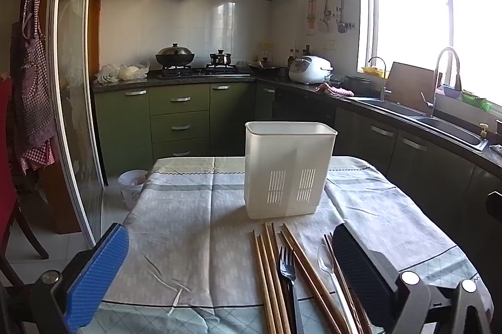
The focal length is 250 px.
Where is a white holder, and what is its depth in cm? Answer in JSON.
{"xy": [289, 170], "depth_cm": 38.2}
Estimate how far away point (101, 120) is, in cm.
158.6
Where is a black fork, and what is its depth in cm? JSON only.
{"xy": [291, 300], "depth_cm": 26.2}
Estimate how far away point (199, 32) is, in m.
2.12
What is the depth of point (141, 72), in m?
1.81
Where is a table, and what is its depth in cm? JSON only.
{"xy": [191, 236], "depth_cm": 37.5}
